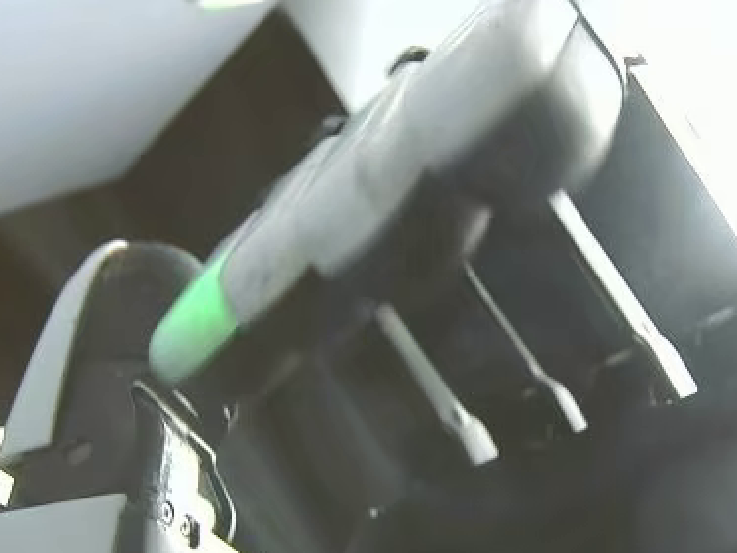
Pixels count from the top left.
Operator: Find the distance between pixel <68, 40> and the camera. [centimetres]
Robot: approx. 44.0 centimetres
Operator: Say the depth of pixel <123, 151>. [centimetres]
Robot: approx. 72.1 centimetres
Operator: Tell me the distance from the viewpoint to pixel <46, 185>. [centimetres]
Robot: approx. 69.5 centimetres
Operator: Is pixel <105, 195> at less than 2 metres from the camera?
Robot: yes
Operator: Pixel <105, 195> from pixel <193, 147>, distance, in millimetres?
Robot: approx. 141 millimetres
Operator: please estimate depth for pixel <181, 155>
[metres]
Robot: approx. 0.804 metres
